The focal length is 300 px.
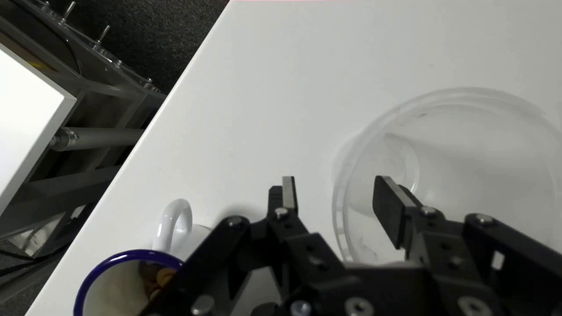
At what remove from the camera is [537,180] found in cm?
24.4

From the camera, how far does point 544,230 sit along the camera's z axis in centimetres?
24.6

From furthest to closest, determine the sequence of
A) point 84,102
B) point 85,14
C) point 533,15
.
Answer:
point 85,14 > point 84,102 > point 533,15

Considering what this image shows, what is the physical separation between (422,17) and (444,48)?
3.1 cm

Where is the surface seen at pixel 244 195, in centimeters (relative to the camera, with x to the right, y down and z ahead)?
(-2.8, 3.4, 26.6)

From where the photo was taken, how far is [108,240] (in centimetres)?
27.4

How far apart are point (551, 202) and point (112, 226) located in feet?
1.23

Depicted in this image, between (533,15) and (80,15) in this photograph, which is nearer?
(533,15)

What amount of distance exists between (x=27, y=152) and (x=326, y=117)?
1.435 ft

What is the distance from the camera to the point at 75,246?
0.28 meters

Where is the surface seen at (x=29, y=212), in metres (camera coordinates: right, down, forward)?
(-0.504, 0.112, 0.614)

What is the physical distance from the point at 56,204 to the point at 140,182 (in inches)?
22.83

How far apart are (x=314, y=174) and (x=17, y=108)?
44.0 cm

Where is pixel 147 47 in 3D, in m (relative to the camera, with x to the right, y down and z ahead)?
(-0.503, -0.430, 1.171)

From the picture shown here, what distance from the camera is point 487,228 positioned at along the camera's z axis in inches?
4.38

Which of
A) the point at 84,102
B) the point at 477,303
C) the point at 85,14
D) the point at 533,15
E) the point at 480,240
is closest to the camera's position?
the point at 477,303

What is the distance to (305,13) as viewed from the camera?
25.1cm

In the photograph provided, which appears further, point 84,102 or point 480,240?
point 84,102

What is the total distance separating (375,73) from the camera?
0.829 ft

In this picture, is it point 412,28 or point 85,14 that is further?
point 85,14

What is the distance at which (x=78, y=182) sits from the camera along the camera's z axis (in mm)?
757

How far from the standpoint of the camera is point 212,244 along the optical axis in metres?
0.11

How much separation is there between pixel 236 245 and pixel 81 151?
97.5 centimetres
